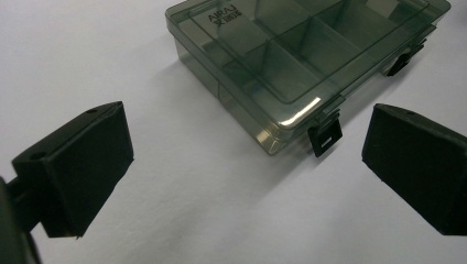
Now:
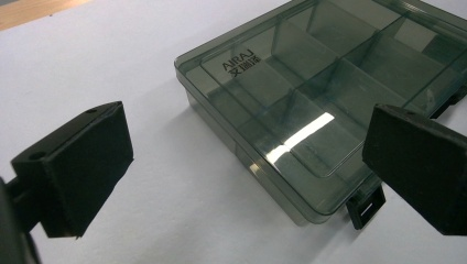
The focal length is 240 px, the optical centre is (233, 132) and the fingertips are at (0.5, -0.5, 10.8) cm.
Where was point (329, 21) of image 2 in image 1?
out of view
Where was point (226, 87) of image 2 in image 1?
[211, 35]
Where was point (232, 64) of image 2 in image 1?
[217, 16]
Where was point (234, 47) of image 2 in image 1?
[219, 4]
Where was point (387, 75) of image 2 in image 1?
[349, 30]
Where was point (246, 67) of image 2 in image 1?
[228, 19]
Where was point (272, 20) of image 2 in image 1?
out of view
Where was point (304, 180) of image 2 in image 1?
[273, 105]
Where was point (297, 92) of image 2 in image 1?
[273, 42]
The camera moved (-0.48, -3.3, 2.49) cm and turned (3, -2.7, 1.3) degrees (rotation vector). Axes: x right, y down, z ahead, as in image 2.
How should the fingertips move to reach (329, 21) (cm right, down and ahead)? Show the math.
Same point in image 1: out of view, so can't triangulate
Depth ≈ 21.7 cm
Right of the camera = (x − centre x) × depth / focal length = (329 − 233) × 21.7 / 240 = 8.7 cm
Down from the camera = (y − centre y) × depth / focal length = (21 − 132) × 21.7 / 240 = -10.0 cm
From the fingertips = (right, down, depth) − fingertips = (8.7, -10.0, 21.7) − (0.5, -0.5, 10.8) = (8.2, -9.5, 10.9) cm
Between the fingers? no
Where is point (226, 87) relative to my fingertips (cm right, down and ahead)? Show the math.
Same point in image 1: (211, 35)
Lens distortion: small
With the camera's turn undone = (211, 35) rotated by (-3, 2.7, -1.3) degrees = (221, 50)
Shift in y = 50 − 87 = -37 px
Pixels from centre = 50 − 132 = -82 px
Depth = (focal length × move down − pixels from centre × move ahead) / shift = (240 × (-3.3) − (-82) × 2.49) / (-37) = (-792 − (-204.18)) / (-37) = -587.82 / (-37) = 15.9 cm
Right of the camera = (x − centre x) × depth / focal length = (226 − 233) × 15.9 / 240 = -0.5 cm
Down from the camera = (y − centre y) × depth / focal length = (87 − 132) × 15.9 / 240 = -3.0 cm
From the fingertips = (right, down, depth) − fingertips = (-0.5, -3.0, 15.9) − (0.5, -0.5, 10.8) = (-1.0, -2.5, 5.1) cm
Between the fingers? no
